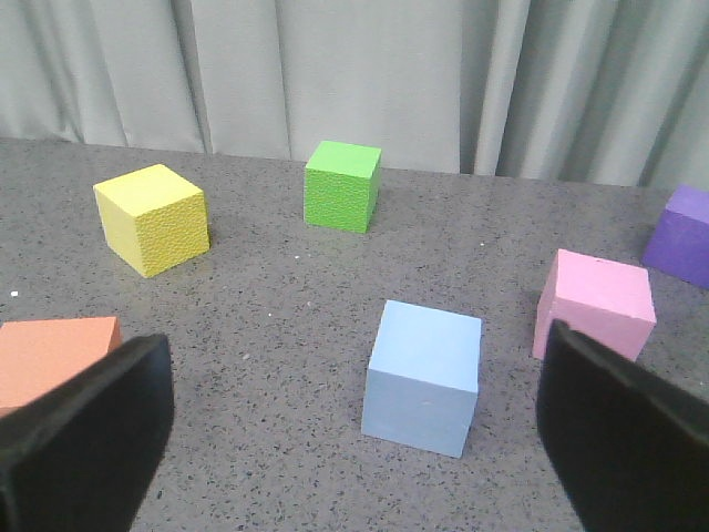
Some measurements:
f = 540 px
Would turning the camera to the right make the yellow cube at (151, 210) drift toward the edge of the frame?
yes

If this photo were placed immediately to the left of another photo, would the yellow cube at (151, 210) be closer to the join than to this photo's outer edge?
no

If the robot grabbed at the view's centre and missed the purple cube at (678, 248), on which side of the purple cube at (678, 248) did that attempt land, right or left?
left

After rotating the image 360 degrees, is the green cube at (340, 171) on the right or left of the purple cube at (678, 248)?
left

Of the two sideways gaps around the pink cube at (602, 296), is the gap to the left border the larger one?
yes

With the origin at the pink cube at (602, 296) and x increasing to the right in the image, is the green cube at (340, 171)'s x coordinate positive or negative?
negative

